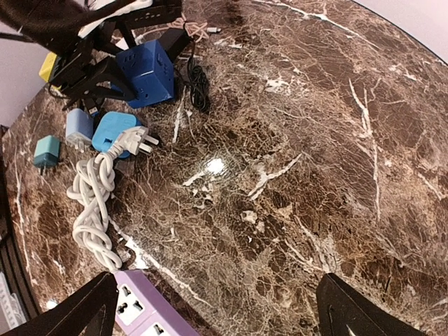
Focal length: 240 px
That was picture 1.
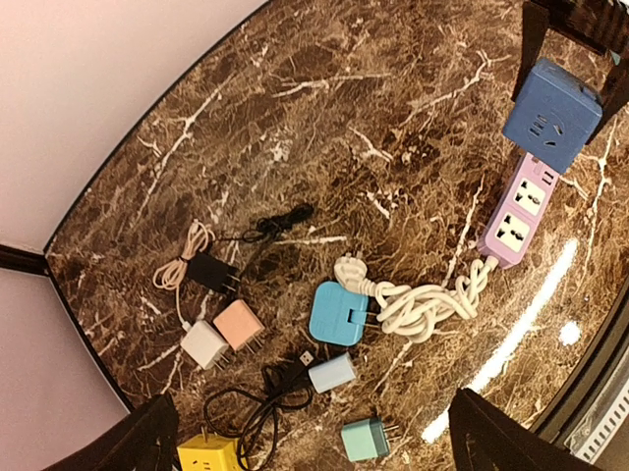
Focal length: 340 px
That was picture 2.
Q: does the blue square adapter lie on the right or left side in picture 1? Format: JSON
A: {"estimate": "left"}
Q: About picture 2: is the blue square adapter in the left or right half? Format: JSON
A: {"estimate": "right"}
